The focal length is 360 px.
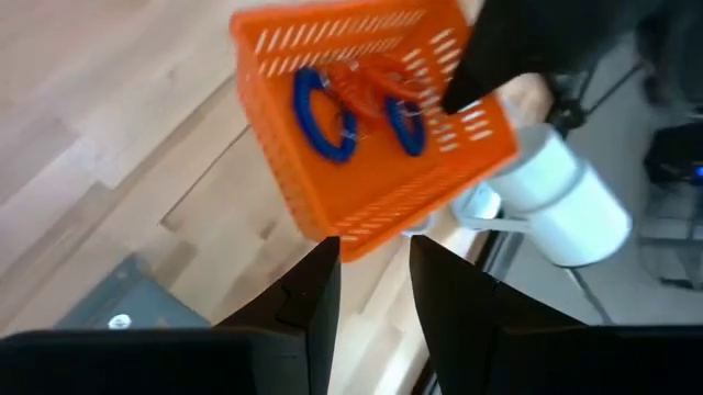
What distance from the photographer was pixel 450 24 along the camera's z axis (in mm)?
232

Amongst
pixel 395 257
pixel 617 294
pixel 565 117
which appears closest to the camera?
pixel 395 257

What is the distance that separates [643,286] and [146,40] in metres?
3.433

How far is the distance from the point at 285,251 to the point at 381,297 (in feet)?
0.453

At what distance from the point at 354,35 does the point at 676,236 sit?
11.059ft

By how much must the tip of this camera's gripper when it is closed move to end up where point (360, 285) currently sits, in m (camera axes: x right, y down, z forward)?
(0.002, 0.086, 0.309)

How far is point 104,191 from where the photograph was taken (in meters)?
0.291

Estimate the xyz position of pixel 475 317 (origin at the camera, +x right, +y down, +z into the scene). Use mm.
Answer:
(23, 22, 65)

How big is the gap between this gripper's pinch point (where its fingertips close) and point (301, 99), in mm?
142

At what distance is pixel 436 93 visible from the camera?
249 millimetres

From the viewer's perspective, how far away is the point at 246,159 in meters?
0.353

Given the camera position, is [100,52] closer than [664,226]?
Yes

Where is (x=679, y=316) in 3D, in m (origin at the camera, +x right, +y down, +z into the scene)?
(2.750, 1.009, 2.968)

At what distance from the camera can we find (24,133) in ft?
0.875

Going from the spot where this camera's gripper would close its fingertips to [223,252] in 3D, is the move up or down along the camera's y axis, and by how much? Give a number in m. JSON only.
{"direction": "down", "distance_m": 0.035}

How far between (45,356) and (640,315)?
3.479 meters

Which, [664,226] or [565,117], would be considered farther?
[664,226]

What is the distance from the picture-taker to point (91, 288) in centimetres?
28.4

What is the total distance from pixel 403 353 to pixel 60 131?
420mm

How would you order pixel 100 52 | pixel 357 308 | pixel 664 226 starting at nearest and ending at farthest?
pixel 100 52 → pixel 357 308 → pixel 664 226

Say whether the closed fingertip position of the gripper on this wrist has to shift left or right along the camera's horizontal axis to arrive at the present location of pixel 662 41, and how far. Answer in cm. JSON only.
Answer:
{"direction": "right", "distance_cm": 14.0}

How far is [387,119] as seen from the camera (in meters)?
0.247

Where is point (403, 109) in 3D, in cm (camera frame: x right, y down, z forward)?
(3.7, -6.0, 24.8)

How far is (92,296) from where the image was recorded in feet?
0.932

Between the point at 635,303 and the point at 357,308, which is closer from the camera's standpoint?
the point at 357,308

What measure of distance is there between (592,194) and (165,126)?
436 mm

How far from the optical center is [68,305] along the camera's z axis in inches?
10.86
